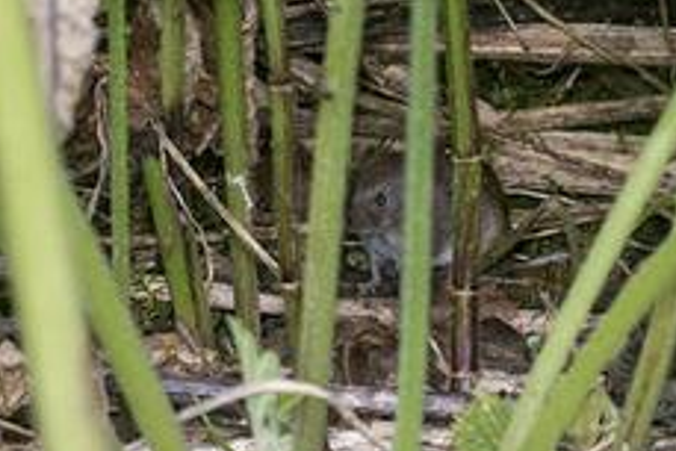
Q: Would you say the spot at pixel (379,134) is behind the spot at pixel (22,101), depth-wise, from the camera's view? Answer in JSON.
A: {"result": true}
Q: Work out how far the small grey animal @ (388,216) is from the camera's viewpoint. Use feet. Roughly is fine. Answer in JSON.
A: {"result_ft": 7}
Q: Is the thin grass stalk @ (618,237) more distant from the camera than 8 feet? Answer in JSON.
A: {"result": false}
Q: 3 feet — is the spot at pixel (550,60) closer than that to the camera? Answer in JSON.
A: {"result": false}
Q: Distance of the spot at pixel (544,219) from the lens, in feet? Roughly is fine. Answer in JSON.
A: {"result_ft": 6}
